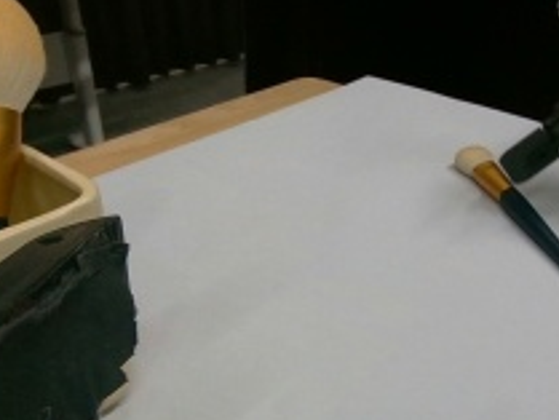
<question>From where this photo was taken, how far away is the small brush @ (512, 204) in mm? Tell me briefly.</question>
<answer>Around 419 millimeters.</answer>
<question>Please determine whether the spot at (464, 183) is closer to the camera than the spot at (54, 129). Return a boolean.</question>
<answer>True</answer>
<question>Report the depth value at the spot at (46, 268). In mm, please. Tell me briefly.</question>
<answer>Looks like 79 millimeters.</answer>
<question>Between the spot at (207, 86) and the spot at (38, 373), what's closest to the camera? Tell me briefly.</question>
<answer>That's the spot at (38, 373).</answer>
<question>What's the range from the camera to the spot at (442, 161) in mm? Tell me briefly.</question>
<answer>I'd estimate 506 millimeters.</answer>
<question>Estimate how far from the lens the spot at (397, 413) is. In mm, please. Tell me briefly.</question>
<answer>Depth: 270 millimeters.</answer>
